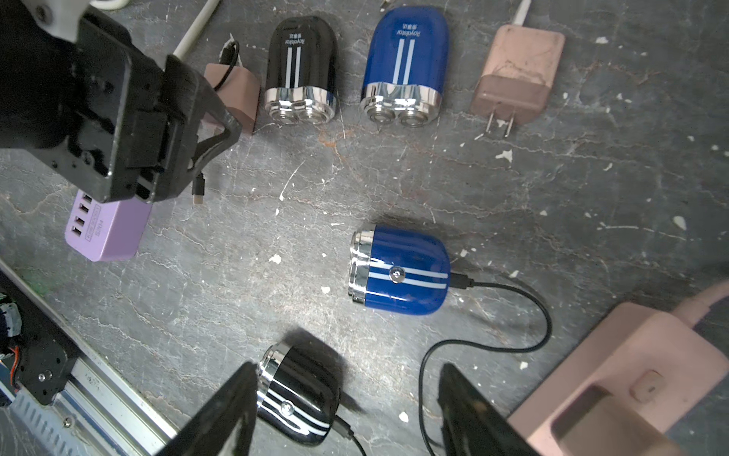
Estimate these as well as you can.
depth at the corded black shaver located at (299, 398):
19 centimeters
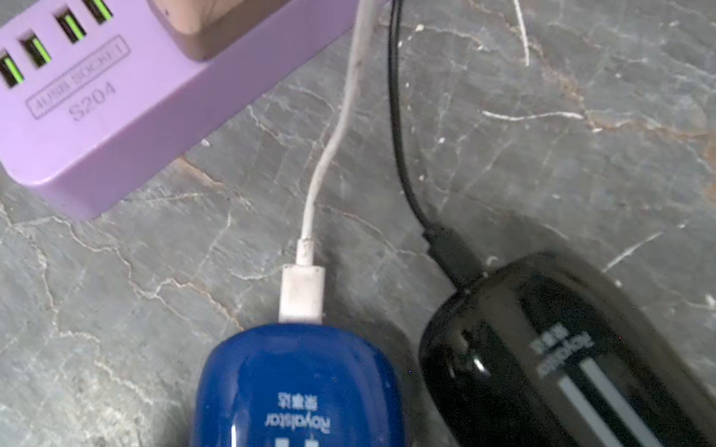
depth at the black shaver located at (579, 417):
10 centimeters
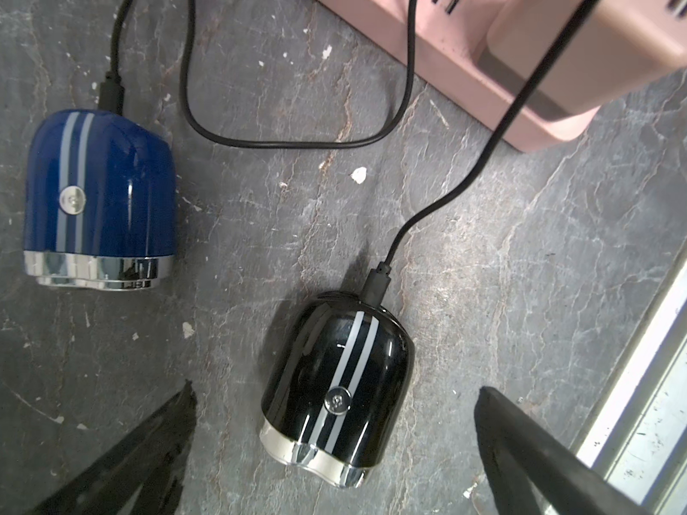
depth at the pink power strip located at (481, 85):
11 centimeters
